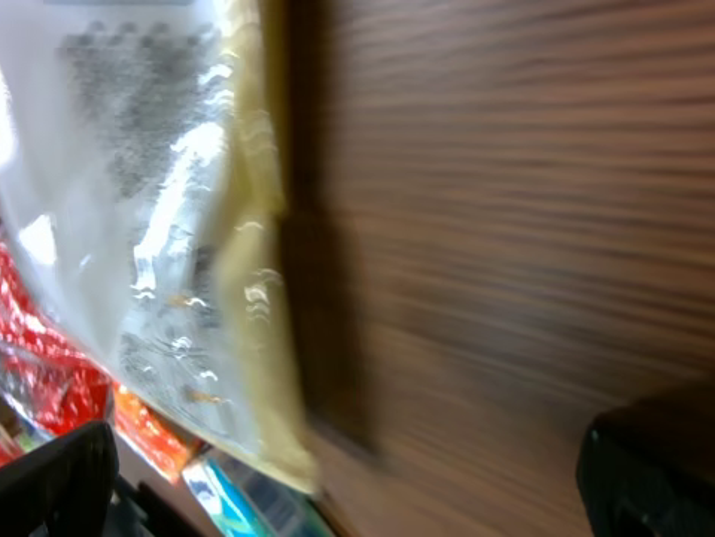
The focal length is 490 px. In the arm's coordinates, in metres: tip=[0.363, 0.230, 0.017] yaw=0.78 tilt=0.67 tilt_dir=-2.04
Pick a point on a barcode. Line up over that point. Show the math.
Barcode: at (268, 494)
Spot straight below the gripper: (427, 354)
Error right in the image ~ -0.059 m
Error up in the image ~ -0.112 m
Image right, in the arm's axes = (cos(yaw), sin(yaw)) = (cos(0.78), sin(0.78)) = (0.711, 0.703)
Image up, in the arm's axes = (-sin(yaw), cos(yaw)) = (-0.703, 0.711)
Move = error right * image right + error up * image up = -0.059 * (0.711, 0.703) + (-0.112) * (-0.703, 0.711) = (0.037, -0.121) m
Target = tip + move = (0.363, 0.230) + (0.037, -0.121) = (0.400, 0.109) m
Distance to move = sqrt(0.037**2 + (-0.121)**2) = 0.127 m
Lined up before the move (within 0.02 m)? 0.127 >= 0.02, so no
